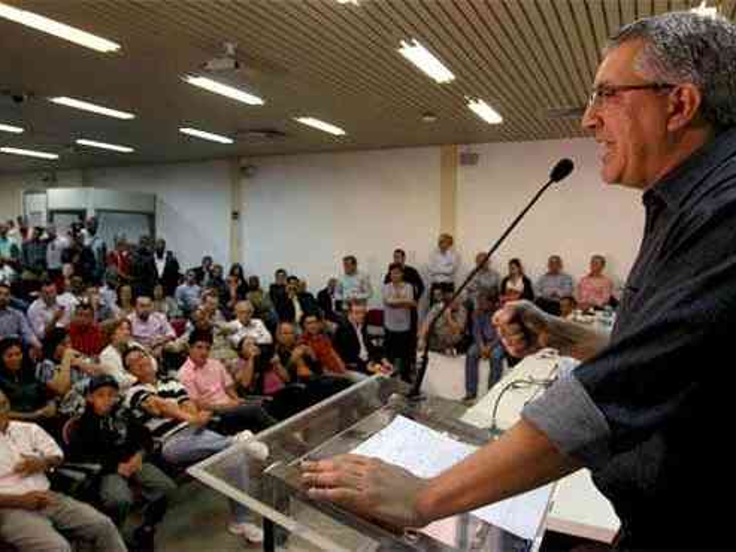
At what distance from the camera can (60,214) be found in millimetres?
11387

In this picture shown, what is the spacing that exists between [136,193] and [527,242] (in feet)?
26.6

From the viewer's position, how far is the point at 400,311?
24.7 ft

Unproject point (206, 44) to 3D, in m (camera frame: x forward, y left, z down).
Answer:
(4.25, 1.20, -1.73)

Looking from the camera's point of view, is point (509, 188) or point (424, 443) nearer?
point (424, 443)

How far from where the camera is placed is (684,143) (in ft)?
2.22

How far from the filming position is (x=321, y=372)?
17.2 ft

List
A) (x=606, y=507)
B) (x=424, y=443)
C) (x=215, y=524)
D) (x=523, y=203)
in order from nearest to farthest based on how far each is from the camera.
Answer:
1. (x=424, y=443)
2. (x=606, y=507)
3. (x=215, y=524)
4. (x=523, y=203)

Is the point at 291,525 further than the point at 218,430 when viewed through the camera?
No

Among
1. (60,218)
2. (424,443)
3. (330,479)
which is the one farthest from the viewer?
(60,218)

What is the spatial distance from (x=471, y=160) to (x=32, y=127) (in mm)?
6330

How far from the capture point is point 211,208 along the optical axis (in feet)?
37.2

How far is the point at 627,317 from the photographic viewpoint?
63 centimetres

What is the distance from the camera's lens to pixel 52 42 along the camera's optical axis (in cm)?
437

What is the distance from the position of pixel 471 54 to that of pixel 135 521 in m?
3.87

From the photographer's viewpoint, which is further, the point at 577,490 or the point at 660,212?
the point at 577,490

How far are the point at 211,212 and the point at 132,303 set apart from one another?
4.63 m

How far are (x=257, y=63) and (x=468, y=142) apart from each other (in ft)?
14.8

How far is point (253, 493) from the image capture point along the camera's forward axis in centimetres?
86

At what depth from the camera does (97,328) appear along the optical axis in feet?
17.3

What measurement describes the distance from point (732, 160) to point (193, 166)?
38.5 ft

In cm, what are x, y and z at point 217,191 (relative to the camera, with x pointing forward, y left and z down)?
(1126, 296, -166)

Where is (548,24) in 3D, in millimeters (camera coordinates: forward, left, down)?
(3634, -1170, -1627)
